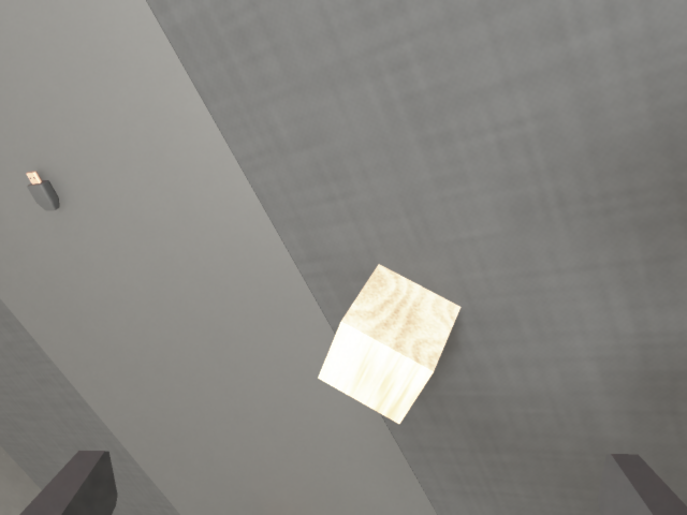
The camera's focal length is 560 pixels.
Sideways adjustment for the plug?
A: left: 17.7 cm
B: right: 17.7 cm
A
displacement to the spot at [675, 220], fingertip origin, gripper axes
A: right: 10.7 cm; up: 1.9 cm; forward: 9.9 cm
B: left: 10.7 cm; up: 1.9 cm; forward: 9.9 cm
A
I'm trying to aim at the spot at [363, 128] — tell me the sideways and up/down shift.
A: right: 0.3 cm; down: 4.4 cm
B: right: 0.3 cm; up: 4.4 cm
B
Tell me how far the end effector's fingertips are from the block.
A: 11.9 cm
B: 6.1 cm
A
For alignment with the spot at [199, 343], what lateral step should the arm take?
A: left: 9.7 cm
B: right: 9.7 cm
A
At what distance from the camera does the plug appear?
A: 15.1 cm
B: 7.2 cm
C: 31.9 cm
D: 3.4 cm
C
